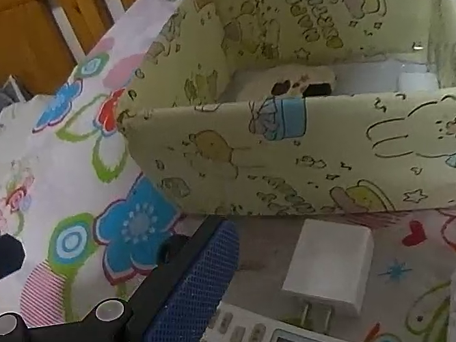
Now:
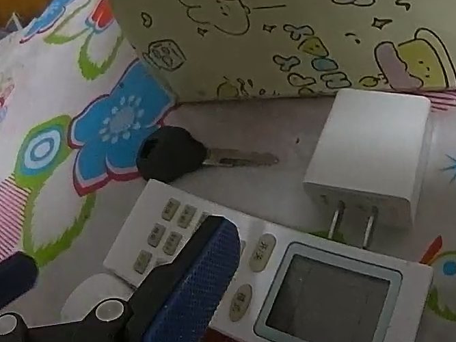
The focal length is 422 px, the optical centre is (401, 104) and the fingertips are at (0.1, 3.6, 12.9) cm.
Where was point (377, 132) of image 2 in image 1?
[332, 256]
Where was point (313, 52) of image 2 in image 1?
[285, 192]
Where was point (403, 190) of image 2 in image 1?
[349, 297]
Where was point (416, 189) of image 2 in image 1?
[360, 293]
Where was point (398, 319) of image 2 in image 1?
out of view
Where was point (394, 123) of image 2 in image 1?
[343, 250]
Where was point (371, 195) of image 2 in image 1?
[327, 300]
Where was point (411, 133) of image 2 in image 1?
[355, 256]
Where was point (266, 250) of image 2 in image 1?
[259, 334]
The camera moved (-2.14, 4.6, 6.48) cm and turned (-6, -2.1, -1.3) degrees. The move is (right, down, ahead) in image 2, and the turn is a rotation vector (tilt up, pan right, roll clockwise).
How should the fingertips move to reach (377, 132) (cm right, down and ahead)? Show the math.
Match in image 1: (332, 256)
Lens distortion: too large to triangulate
Depth: about 15.8 cm
Right of the camera = (x - centre x) * depth / focal length = (377 - 401) * 15.8 / 422 = -0.9 cm
Down from the camera = (y - centre y) * depth / focal length = (132 - 104) * 15.8 / 422 = 1.0 cm
From the fingertips = (right, down, depth) - fingertips = (-0.9, 1.0, 15.8) - (0.1, 3.6, 12.9) = (-1.0, -2.6, 2.9) cm
If I closed now, would that point be between the fingertips? no
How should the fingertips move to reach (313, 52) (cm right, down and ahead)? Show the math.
Match in image 1: (285, 192)
Lens distortion: small
With the camera's turn undone = (285, 192) rotated by (6, 2.1, 1.3) degrees = (302, 144)
Disparity in y = 144 - 52 = 92 px
Pixels from centre = 144 - 104 = 40 px
Depth = (focal length * move down - pixels from centre * move ahead) / disparity = (422 * 4.6 - 40 * 6.48) / 92 = (1941.2 - 259.2) / 92 = 1682 / 92 = 18.3 cm
Right of the camera = (x - centre x) * depth / focal length = (313 - 401) * 18.3 / 422 = -3.8 cm
Down from the camera = (y - centre y) * depth / focal length = (52 - 104) * 18.3 / 422 = -2.3 cm
From the fingertips = (right, down, depth) - fingertips = (-3.8, -2.3, 18.3) - (0.1, 3.6, 12.9) = (-3.9, -5.9, 5.4) cm
If I closed now, would that point be between the fingertips? no
